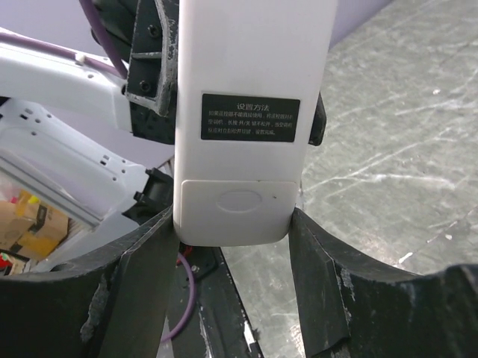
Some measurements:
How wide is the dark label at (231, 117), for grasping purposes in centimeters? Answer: 1.7
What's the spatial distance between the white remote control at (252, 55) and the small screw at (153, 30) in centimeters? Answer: 8.8
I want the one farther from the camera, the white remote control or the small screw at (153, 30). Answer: small screw
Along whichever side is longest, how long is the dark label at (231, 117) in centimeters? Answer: 3.7
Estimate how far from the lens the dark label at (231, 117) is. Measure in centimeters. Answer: 11.0
